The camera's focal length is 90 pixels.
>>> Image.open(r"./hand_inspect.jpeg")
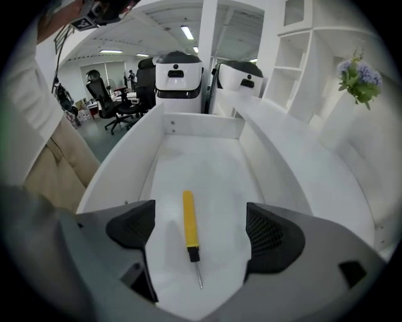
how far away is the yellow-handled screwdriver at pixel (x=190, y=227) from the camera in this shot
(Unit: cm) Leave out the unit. 13.2
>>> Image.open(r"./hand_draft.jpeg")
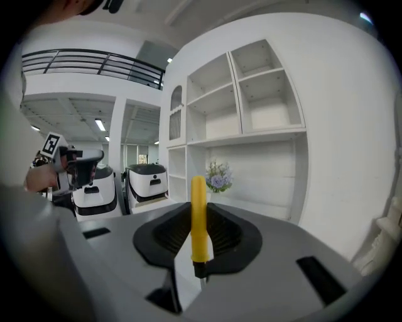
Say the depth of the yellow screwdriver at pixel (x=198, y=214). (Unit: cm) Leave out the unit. 10.0
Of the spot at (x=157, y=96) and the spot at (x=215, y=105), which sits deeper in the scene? spot at (x=157, y=96)
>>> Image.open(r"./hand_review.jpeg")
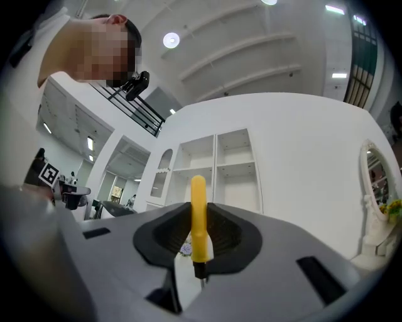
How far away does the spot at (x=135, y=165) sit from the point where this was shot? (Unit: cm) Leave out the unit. 329.5
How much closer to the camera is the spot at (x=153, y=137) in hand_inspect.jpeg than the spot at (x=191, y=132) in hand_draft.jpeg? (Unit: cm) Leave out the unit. 47.9
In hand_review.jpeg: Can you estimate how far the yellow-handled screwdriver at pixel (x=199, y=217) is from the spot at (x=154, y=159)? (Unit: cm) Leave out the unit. 191.8
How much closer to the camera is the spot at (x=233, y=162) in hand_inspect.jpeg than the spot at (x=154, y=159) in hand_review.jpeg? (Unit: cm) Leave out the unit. 152.0
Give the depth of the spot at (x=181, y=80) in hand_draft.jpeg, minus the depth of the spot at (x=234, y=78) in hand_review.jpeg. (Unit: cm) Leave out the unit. -267.9
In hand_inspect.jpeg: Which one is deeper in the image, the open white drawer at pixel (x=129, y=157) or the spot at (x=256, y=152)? spot at (x=256, y=152)
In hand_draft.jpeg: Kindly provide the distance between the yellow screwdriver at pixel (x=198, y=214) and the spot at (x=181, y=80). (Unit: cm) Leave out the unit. 101.1
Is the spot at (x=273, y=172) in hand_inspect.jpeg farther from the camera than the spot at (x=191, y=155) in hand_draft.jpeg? Nope
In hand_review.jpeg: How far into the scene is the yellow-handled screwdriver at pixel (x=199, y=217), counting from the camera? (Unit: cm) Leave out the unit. 10.0
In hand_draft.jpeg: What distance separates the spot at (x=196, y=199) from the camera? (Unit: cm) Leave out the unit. 10.6
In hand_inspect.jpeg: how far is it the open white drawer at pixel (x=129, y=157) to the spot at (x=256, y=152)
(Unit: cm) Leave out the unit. 29.7
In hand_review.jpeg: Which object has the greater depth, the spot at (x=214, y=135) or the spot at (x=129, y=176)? spot at (x=129, y=176)
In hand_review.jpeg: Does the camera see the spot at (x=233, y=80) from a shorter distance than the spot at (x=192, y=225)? Nope
